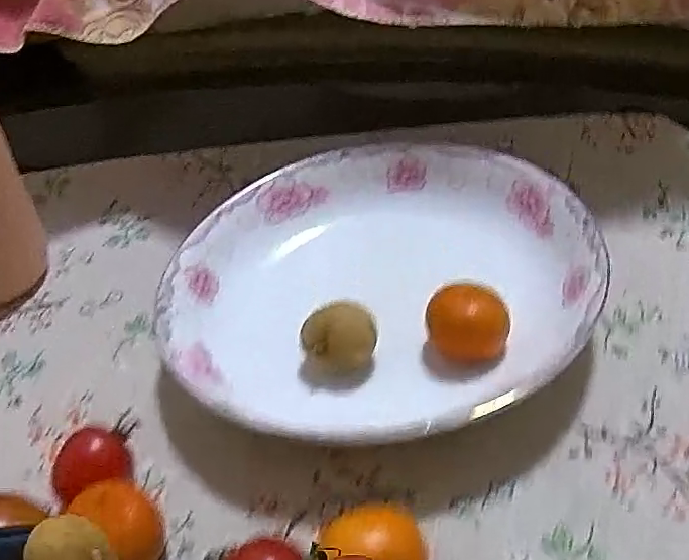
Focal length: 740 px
(1) Is it the spot at pixel (25,202) or the spot at pixel (215,365) that's farther from the camera? Reply in plain English.
Solution: The spot at pixel (25,202) is the more distant one.
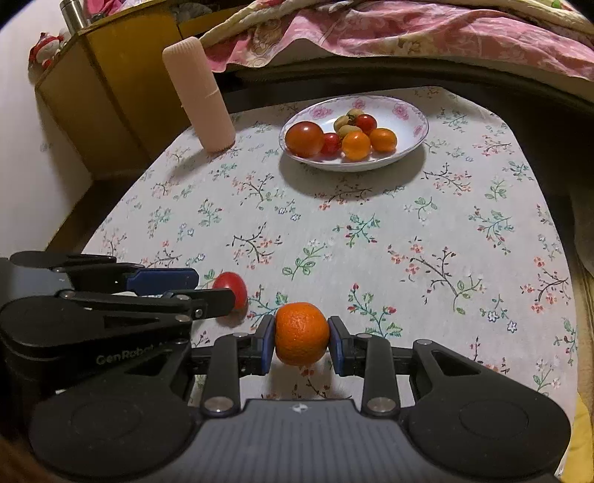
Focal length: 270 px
(2) Is it the spot at pixel (440,376) or the spot at pixel (503,151) that's farther from the camera? Reply in plain English.
Solution: The spot at pixel (503,151) is the more distant one.
